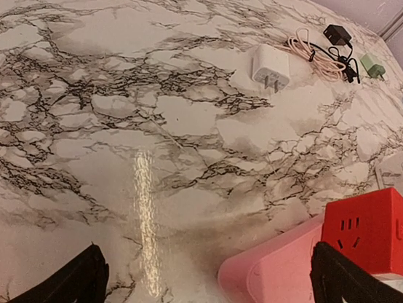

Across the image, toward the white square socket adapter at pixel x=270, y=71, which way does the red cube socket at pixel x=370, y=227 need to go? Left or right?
Left.

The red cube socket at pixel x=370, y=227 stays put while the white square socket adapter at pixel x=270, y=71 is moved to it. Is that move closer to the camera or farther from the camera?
Closer.

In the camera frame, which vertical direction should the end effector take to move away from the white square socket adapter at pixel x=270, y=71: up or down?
Down.

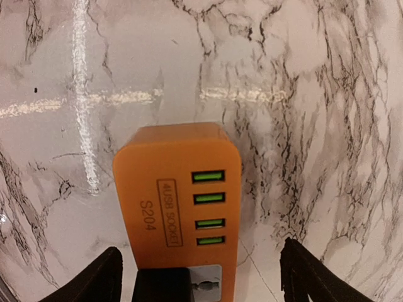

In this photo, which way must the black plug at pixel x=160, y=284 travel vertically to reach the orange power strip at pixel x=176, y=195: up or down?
Up.

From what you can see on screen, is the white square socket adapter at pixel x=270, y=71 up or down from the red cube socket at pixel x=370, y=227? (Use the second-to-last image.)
Up.

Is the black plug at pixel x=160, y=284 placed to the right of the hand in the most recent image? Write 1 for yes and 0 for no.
0

